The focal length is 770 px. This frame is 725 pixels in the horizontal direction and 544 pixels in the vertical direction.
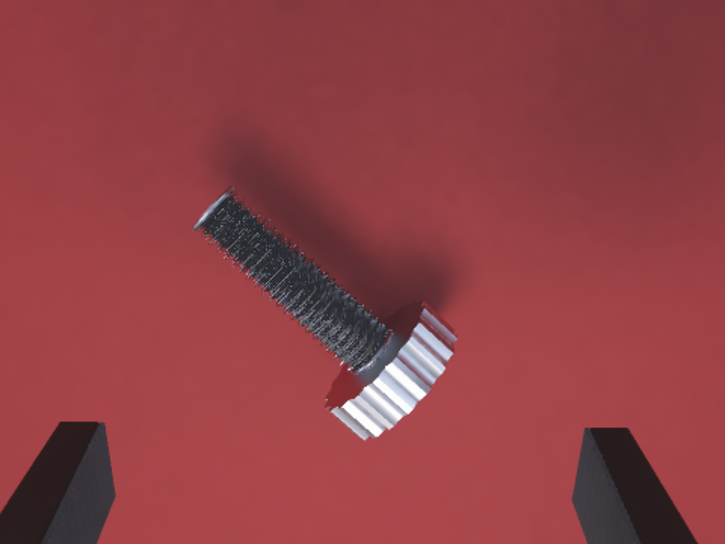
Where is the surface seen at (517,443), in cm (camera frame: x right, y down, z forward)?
(4.6, 5.1, 23.1)

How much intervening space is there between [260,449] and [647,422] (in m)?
0.12

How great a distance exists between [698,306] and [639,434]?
4.2cm

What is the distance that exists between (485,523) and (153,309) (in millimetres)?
121

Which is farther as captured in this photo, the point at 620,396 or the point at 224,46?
the point at 620,396

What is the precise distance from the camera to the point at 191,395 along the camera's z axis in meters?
0.23

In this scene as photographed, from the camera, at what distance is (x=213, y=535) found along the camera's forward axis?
251 millimetres

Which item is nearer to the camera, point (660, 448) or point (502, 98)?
point (502, 98)

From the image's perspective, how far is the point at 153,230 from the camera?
21.9 centimetres

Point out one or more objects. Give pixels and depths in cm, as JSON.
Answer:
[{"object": "bolt", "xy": [339, 322], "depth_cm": 19.7}]

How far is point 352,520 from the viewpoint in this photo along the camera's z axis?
9.64 inches

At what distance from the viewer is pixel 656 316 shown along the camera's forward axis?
8.46 inches

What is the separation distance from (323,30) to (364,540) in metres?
0.15

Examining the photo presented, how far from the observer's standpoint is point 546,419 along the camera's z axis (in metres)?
0.23

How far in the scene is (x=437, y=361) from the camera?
190mm

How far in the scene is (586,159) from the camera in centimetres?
20.3

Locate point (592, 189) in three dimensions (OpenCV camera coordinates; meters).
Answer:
(0.061, -0.022, 0.205)
